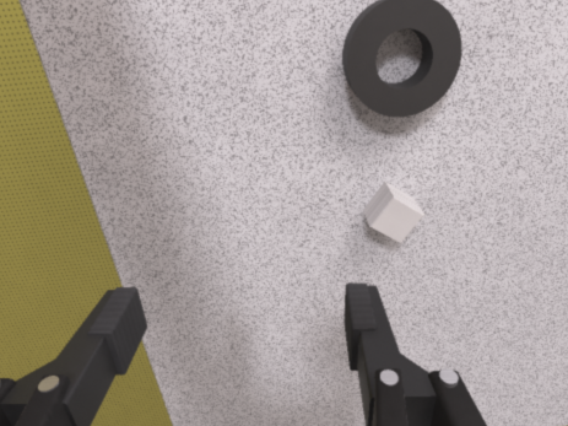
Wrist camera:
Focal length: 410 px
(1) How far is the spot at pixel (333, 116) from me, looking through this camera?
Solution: 25.4 cm.
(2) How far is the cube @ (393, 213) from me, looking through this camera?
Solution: 25.8 cm.
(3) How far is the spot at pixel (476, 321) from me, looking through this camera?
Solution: 33.6 cm.
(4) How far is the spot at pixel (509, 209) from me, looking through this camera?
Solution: 28.6 cm.
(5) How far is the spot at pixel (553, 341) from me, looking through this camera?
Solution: 34.9 cm.
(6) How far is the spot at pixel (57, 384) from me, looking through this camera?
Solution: 10.6 cm.
